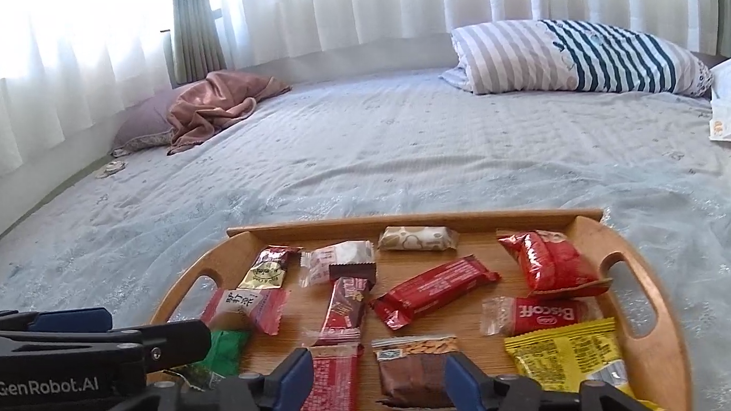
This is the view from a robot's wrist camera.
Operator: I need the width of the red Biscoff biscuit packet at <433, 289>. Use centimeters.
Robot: My estimate is 2.8 cm.
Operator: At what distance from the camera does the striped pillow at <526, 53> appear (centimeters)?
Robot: The depth is 91.1 cm.
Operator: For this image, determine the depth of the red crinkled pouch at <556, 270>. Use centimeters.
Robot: I'd estimate 24.4 cm.
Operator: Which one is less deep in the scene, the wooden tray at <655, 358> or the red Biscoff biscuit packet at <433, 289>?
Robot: The wooden tray is closest.
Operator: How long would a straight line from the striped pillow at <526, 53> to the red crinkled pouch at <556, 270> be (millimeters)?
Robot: approx 925 mm
